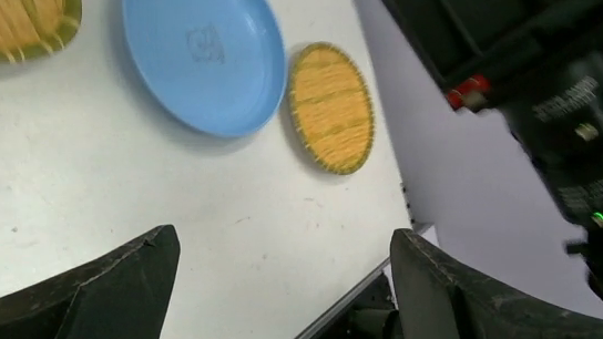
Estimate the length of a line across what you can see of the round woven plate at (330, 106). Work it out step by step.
Actual size ≈ 17.7 cm
Edge pixels: (316, 44), (346, 174)
Size in pixels = √((346 − 316)² + (174 − 44)²) = 133 px
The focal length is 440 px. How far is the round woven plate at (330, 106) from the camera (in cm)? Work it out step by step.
Depth = focal length × actual size ÷ size in pixels = 440 × 17.7 ÷ 133 = 58.6 cm
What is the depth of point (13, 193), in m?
0.313
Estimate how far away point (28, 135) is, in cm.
32.4
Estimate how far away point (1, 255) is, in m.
0.303
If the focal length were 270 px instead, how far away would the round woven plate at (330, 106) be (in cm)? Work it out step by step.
Depth = focal length × actual size ÷ size in pixels = 270 × 17.7 ÷ 133 = 35.9 cm
